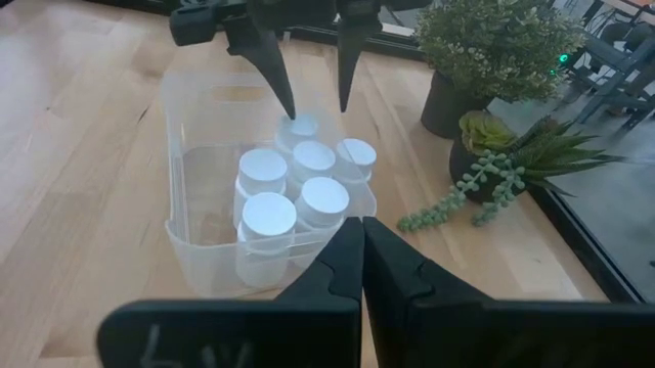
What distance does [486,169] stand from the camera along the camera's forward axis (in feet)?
1.15

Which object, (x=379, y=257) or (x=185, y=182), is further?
(x=185, y=182)

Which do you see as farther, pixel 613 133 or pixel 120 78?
pixel 613 133

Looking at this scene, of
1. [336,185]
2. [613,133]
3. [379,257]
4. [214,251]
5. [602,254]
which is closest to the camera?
[379,257]

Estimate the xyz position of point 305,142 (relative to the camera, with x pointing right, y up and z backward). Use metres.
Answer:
(-0.018, 0.036, -0.282)

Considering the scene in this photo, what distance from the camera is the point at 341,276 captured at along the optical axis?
0.07m

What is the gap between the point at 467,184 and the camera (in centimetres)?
35.5

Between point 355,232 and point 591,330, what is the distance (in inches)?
2.38

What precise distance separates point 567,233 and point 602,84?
3691 millimetres

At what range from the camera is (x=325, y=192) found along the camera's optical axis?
0.24 metres

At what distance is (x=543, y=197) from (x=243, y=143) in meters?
0.38

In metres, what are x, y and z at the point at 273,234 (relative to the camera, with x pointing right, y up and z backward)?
(-0.033, -0.031, -0.208)

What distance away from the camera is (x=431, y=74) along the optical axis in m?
0.66

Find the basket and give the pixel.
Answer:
(189, 153)

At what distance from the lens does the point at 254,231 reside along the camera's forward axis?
0.679ft

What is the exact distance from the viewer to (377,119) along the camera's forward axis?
0.48 metres

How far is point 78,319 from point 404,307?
241 mm

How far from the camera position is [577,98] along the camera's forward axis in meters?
3.31
